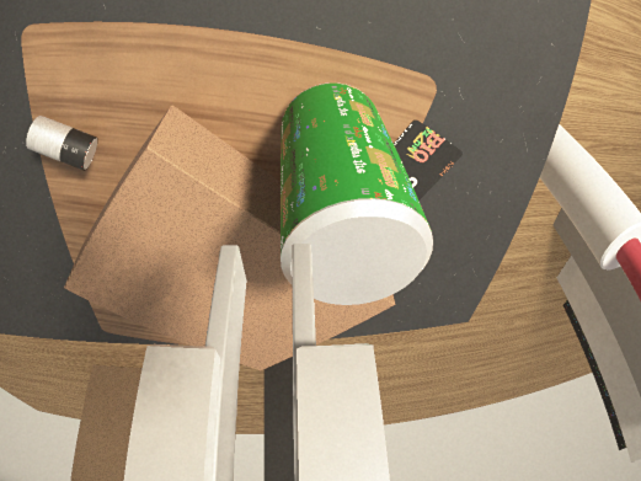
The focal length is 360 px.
Looking at the can near (348,198) and the card near (425,156), the camera sits closer to the can.
The vector from the battery near (62,143) to the card near (425,156) has a length of 26.2 centimetres.
The can near (348,198) and the box near (181,241) sit about 14.1 centimetres from each other.
From the lens, the battery near (62,143) is about 19.1 centimetres away.
The z-distance from the camera to pixel (42,21) is 14.7 centimetres.
